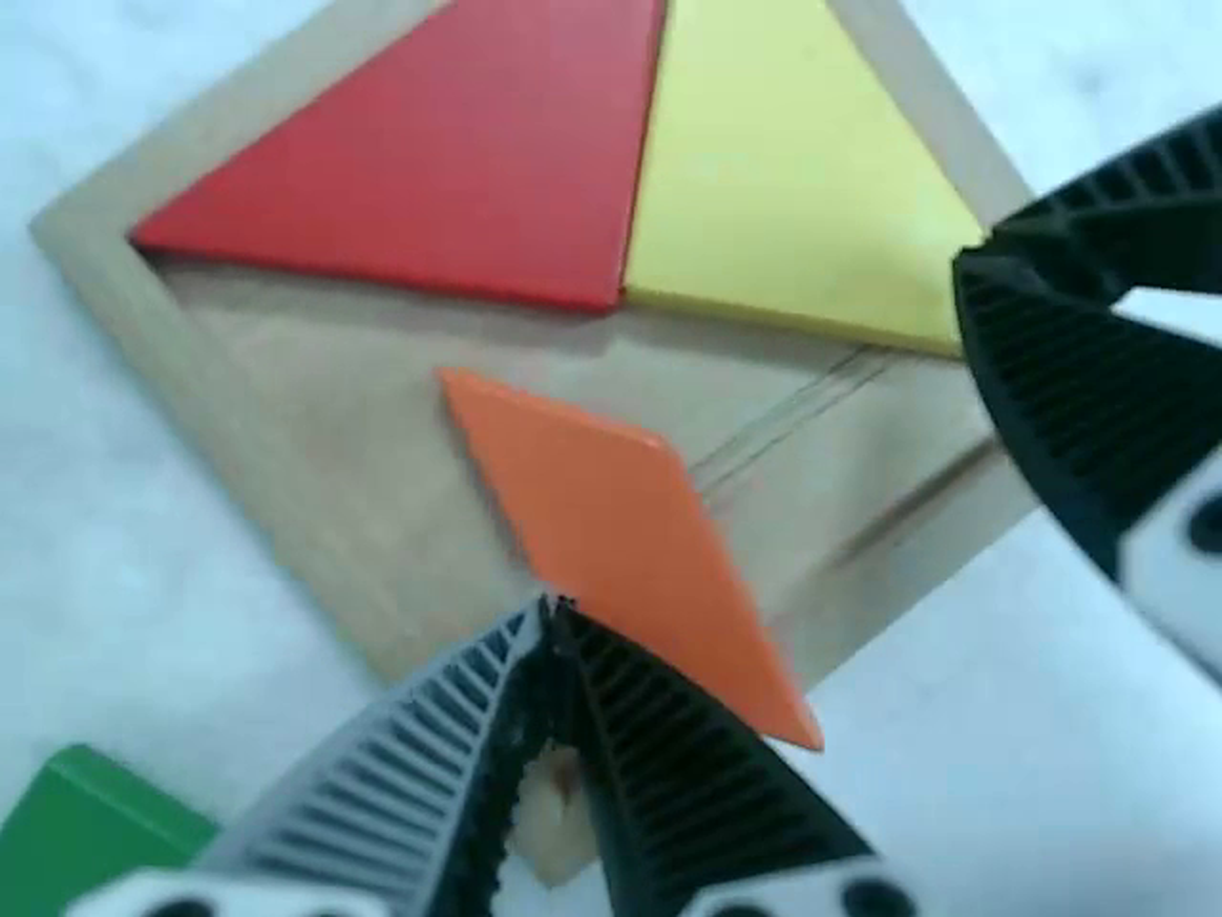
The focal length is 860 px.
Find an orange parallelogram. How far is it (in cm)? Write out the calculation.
Pixel: (611, 524)
Edges: (563, 595), (710, 518)
Span in the image = √((710 − 563)² + (595 − 518)²) = 166 px
Physical span ≈ 2.6 cm
Depth = focal length × physical span / span in the image = 860 × 2.6 / 166 = 13.5 cm
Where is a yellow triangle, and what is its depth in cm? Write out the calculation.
Pixel: (781, 193)
Edges: (645, 137), (956, 190)
Span in the image = √((956 − 645)² + (190 − 137)²) = 315 px
Physical span ≈ 4.7 cm
Depth = focal length × physical span / span in the image = 860 × 4.7 / 315 = 12.8 cm
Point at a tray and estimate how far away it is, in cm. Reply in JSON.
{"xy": [239, 449], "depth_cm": 12.7}
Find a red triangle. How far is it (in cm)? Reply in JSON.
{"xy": [459, 153], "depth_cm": 12.4}
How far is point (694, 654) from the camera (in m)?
0.132
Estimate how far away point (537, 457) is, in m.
0.128
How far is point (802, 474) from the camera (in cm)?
13.5
